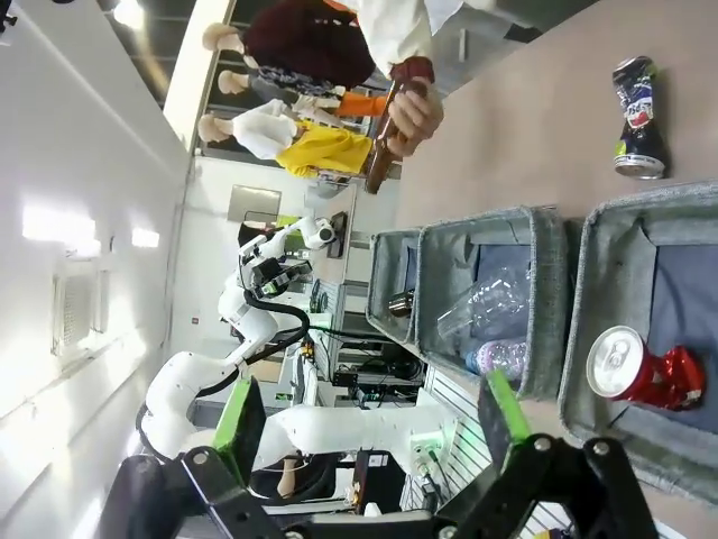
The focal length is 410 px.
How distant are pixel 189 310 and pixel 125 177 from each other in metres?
2.672

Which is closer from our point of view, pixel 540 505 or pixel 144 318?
pixel 540 505

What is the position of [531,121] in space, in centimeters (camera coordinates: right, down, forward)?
(26.5, -24.1, 55.8)

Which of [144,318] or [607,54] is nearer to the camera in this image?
[607,54]

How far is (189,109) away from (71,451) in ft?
13.696

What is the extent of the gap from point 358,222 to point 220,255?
145.40 inches

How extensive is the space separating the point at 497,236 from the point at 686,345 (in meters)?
0.344

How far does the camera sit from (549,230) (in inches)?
15.69

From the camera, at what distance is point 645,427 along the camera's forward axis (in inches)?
11.96

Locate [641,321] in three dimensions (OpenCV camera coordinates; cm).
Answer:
(27.8, 4.3, 33.3)

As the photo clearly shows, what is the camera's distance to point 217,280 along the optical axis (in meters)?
5.503

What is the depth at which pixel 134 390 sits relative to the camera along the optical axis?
382.9cm

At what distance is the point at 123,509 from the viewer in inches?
3.13

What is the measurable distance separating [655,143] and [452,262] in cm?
41.6

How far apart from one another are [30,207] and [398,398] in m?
2.534

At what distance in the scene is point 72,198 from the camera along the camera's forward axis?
226.8cm

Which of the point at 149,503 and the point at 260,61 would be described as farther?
the point at 260,61

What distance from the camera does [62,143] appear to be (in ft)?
6.556

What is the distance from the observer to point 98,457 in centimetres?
280.8

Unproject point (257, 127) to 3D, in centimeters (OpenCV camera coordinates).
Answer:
(-60.2, -88.7, 224.1)

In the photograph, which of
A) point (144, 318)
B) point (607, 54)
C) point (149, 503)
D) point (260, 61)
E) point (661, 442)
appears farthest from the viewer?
point (144, 318)

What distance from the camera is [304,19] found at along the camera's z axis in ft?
5.076

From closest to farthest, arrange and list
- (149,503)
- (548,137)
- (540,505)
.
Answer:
(149,503)
(548,137)
(540,505)
